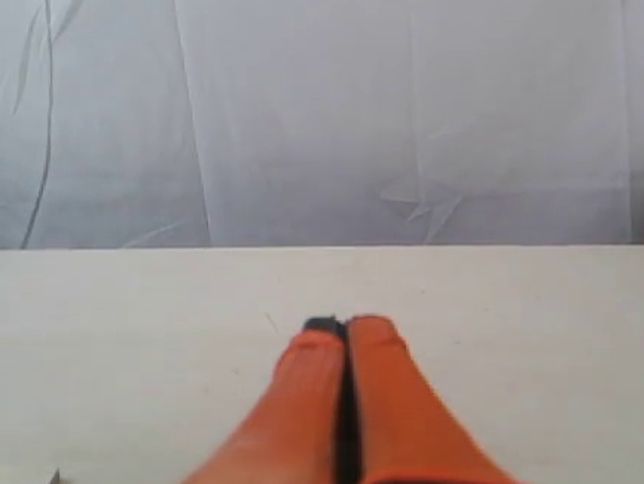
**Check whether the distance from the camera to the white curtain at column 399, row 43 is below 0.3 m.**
no

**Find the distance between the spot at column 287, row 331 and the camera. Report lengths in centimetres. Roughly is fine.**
61 cm

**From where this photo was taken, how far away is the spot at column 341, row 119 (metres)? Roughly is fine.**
0.81 m

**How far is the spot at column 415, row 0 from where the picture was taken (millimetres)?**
742 mm

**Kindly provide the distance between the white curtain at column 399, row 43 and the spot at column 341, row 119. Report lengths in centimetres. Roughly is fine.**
11 cm

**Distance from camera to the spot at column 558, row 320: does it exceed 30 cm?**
yes

